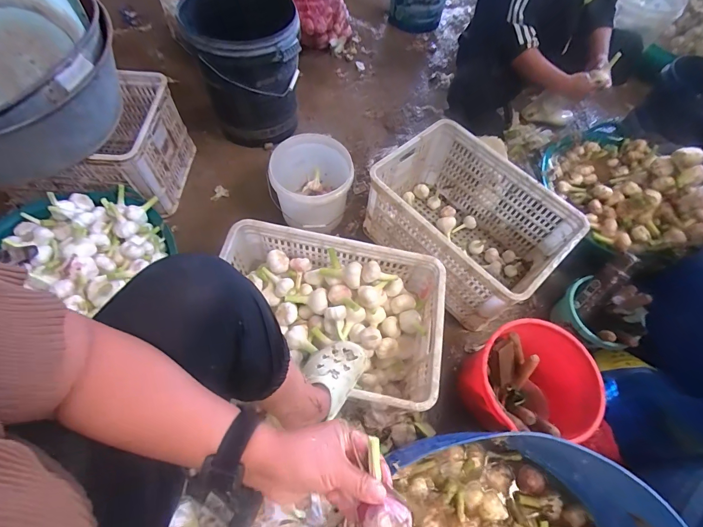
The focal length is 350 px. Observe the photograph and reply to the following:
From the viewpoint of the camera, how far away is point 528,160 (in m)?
1.376

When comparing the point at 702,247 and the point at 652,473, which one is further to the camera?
the point at 702,247

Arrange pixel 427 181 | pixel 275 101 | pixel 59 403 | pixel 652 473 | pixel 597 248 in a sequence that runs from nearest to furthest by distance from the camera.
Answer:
pixel 59 403
pixel 652 473
pixel 597 248
pixel 275 101
pixel 427 181

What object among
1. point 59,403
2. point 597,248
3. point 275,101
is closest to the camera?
point 59,403

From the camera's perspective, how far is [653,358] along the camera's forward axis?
945 mm

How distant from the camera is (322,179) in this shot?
49.69 inches

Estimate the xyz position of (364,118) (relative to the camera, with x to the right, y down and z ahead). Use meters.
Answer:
(0.054, -0.613, 1.498)

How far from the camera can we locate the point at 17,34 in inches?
27.83

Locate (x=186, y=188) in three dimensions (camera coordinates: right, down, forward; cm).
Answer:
(-61.5, -28.1, 132.2)

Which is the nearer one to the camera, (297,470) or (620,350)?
(297,470)

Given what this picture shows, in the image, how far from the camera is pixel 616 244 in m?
1.071

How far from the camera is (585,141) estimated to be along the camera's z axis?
4.287 ft

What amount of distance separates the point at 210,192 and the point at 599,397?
4.260 ft

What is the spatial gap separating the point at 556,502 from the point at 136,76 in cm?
161.1

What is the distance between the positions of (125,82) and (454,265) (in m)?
1.185

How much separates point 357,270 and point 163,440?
62.1 centimetres

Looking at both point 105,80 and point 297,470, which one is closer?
point 297,470

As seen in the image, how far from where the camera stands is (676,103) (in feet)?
4.132

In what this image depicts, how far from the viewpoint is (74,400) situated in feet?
0.957

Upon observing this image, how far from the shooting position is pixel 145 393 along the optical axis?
315mm

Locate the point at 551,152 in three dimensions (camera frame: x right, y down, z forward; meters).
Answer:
(0.717, -0.399, 1.273)

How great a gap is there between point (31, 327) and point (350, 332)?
0.710 m

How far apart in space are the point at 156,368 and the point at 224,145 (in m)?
1.314
